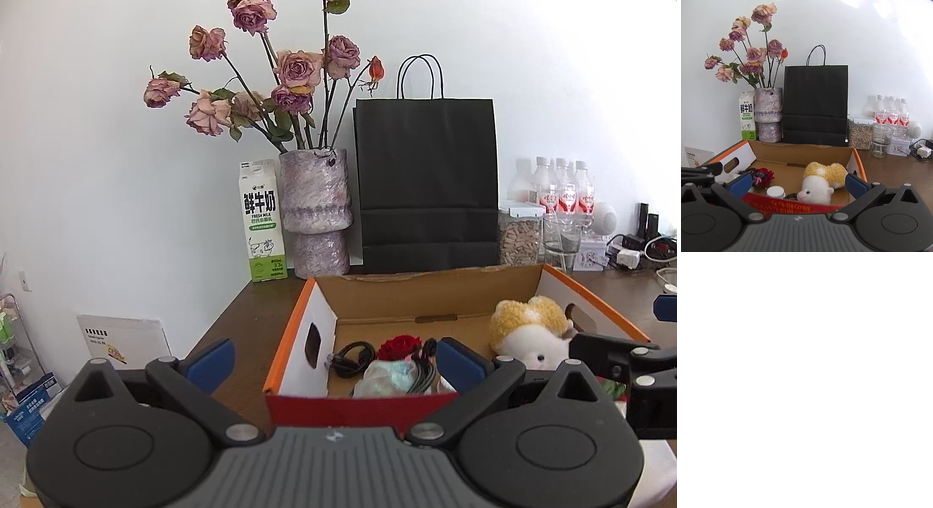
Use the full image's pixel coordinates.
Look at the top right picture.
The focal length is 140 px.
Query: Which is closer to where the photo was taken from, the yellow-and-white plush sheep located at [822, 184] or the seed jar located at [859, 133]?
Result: It's the yellow-and-white plush sheep.
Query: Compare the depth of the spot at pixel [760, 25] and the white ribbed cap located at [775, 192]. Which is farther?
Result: That would be the spot at pixel [760, 25].
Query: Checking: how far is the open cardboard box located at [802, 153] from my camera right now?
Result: Roughly 409 millimetres from the viewpoint.
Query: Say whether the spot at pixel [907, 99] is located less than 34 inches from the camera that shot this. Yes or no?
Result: Yes.
